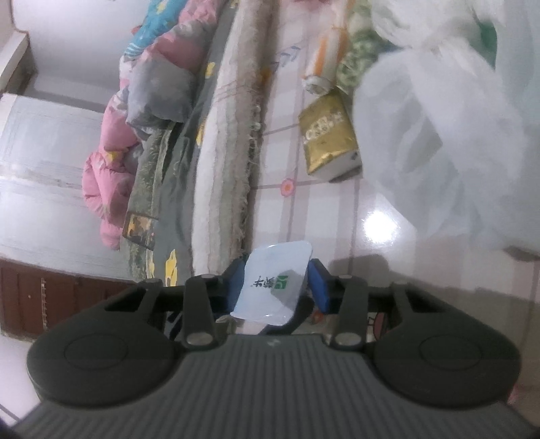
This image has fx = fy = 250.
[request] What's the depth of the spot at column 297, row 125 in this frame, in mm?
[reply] Depth: 289 millimeters.
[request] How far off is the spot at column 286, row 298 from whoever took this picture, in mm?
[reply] It's 130 millimeters away.
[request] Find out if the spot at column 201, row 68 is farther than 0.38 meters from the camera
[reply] Yes.
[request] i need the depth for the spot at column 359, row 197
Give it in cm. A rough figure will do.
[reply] 21 centimeters from the camera.
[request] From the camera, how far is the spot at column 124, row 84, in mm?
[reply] Estimated at 1119 millimeters.
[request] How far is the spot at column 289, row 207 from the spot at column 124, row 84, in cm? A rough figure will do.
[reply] About 141 centimeters apart.
